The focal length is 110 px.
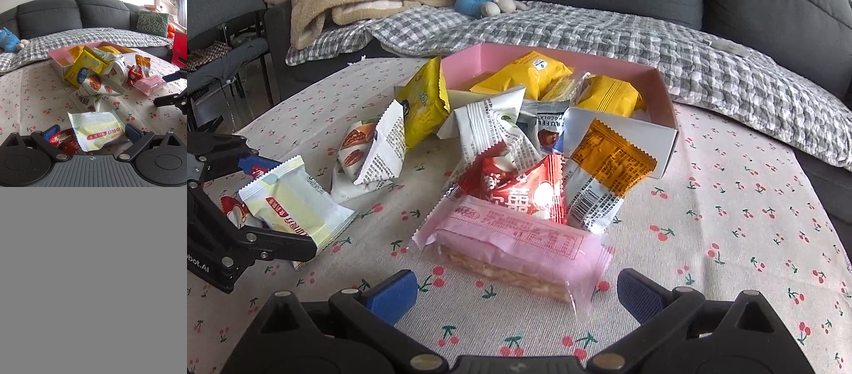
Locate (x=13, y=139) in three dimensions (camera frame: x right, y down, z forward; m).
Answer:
(-0.070, 0.039, 0.068)

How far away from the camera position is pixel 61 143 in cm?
10.2

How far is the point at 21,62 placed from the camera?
347 millimetres

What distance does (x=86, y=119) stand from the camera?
0.453 ft

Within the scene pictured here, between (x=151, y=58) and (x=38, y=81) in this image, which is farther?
(x=151, y=58)

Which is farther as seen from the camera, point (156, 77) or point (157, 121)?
point (156, 77)

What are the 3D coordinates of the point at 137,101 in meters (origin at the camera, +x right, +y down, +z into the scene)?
(0.083, 0.015, 0.193)

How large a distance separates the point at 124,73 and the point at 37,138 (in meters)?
0.202

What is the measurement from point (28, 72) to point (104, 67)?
0.268 m

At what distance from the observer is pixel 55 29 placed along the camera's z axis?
0.739 meters

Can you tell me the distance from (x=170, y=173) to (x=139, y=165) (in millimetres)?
19

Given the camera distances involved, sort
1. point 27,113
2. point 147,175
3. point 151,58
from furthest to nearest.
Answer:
point 151,58, point 27,113, point 147,175

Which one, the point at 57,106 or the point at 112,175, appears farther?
the point at 57,106

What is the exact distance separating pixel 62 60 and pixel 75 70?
0.172 metres

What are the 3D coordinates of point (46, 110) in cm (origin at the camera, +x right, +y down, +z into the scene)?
(-8.9, 3.1, 18.9)

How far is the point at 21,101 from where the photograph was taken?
206 mm

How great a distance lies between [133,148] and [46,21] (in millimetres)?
982

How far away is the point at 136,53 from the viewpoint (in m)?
0.310

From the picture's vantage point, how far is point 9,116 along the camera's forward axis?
6.74 inches

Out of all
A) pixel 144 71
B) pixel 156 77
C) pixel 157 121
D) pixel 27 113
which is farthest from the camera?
pixel 144 71

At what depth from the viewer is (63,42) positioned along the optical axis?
427 millimetres

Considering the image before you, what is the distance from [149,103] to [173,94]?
0.052m

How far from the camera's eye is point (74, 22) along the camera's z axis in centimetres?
80.4
